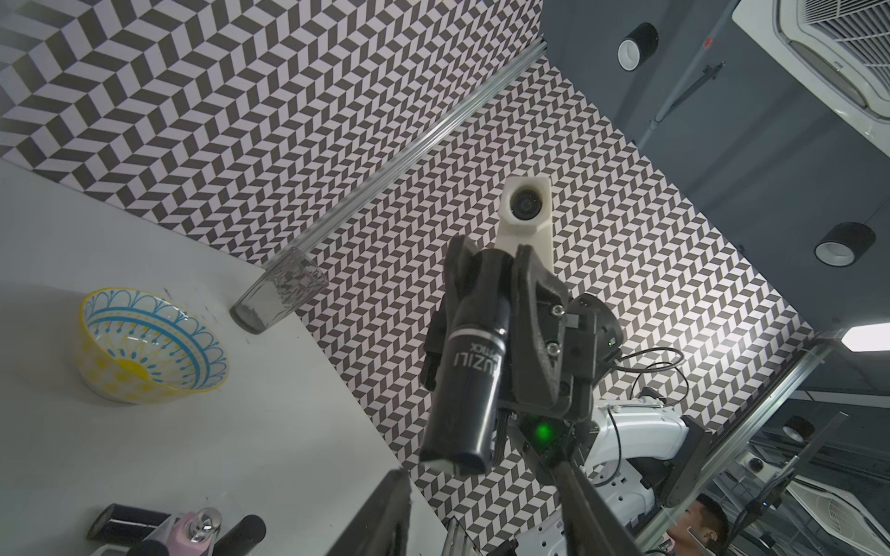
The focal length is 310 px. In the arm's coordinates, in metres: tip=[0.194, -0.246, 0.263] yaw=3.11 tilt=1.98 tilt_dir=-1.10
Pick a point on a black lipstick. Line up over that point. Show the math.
Black lipstick: at (469, 380)
Spot straight below the gripper: below the image
Gap right in the image ≈ -0.020 m
Gap up in the image ≈ -0.004 m
Image right, in the arm's axes = (cos(yaw), sin(yaw)) = (cos(3.11), sin(3.11)) = (-1.000, 0.032)
Image up, in the arm's axes = (-sin(yaw), cos(yaw)) = (-0.032, -1.000)
Move = gap right × image right + gap up × image up = -0.020 × (-1.000, 0.032) + (-0.004) × (-0.032, -1.000) = (0.020, 0.003) m
Target = tip + move = (0.194, -0.246) + (0.020, 0.003) = (0.214, -0.243) m
Length of the move = √(0.020² + 0.003²) = 0.02022 m
Already lined up (within 0.02 m)? 0.02022 ≥ 0.02, so no
